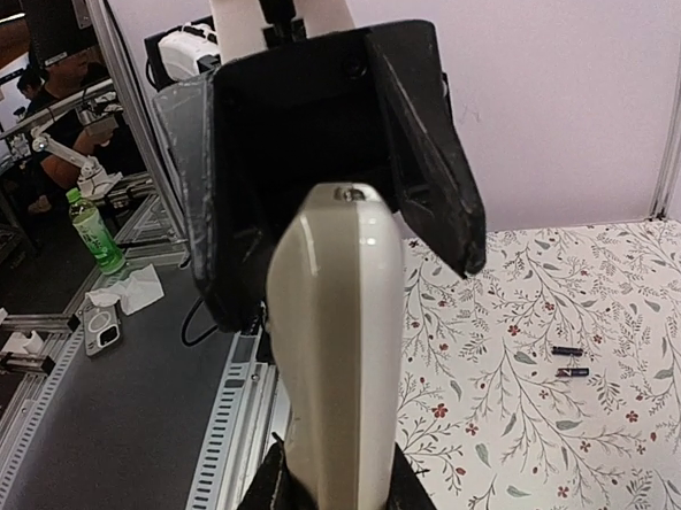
Question: Ranking the surface at (93, 2) and the surface at (281, 332) by distance from the camera, which comes out farther? Reply in plain English.
Answer: As for the surface at (93, 2) and the surface at (281, 332), the farther away is the surface at (93, 2).

Question: camera to the surface at (129, 318) longer than camera to the surface at (599, 338)? True or false?
Answer: True

Question: Can you tell how far the surface at (153, 25) is from the camera? Answer in cm. Reply in plain English.
Answer: In this image, the depth of the surface at (153, 25) is roughly 52.6 centimeters.

Question: between the surface at (566, 399) and the surface at (230, 310) which is further from camera
Reply in plain English.
Answer: Seen from the camera, of the surface at (566, 399) and the surface at (230, 310) the further one is the surface at (566, 399).

